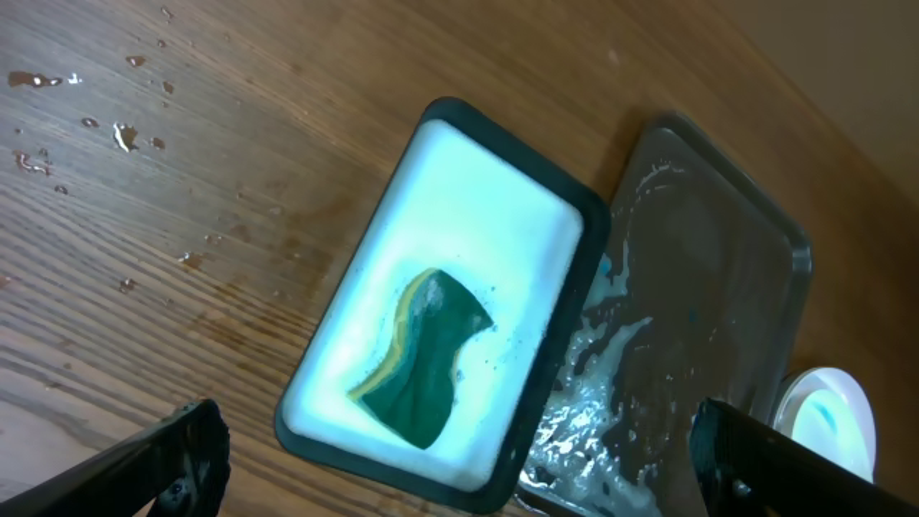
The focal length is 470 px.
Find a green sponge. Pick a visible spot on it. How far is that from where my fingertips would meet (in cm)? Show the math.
Where the fingertips would meet: at (455, 424), depth ~ 9.5 cm
Green sponge: at (404, 394), depth ~ 34.1 cm
Ahead = object depth - fingertip depth = 34.1 - 9.5 = 24.6 cm
Right of the fingertips ~ -4.0 cm
Down from the fingertips ~ 6.5 cm
Distance = sqrt(ahead**2 + right**2 + down**2) = sqrt(24.6**2 + (-4.0)**2 + 6.5**2) = 25.8 cm
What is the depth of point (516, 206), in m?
0.399
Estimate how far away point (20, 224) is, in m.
0.272
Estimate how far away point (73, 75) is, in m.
0.286
